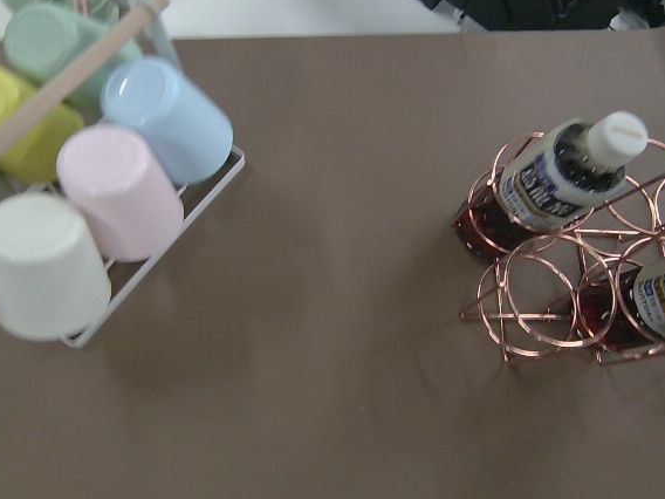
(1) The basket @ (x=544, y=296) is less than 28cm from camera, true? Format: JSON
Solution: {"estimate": false}
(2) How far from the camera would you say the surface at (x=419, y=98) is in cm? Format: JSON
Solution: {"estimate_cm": 57.1}
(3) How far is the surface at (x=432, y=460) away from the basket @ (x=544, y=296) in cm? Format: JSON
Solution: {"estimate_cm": 18.2}
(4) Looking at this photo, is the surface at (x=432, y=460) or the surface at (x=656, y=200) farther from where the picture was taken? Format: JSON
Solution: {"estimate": "surface at (x=656, y=200)"}
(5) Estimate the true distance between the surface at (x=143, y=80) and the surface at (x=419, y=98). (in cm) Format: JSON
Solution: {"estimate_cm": 31.6}
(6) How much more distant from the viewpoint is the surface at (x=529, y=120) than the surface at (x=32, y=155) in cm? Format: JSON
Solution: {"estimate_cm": 18.5}
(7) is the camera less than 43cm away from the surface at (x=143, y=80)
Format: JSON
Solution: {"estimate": true}
